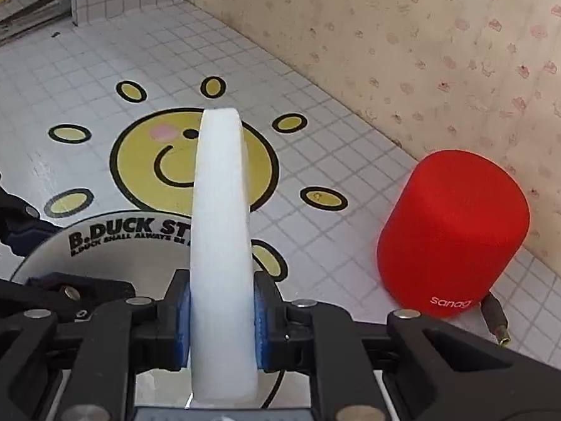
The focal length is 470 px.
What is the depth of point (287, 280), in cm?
27.5
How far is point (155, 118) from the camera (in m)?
0.368
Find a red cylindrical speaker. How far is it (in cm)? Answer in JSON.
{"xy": [459, 223], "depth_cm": 21.7}
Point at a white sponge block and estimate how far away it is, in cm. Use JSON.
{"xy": [222, 319], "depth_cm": 11.7}
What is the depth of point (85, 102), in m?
0.373
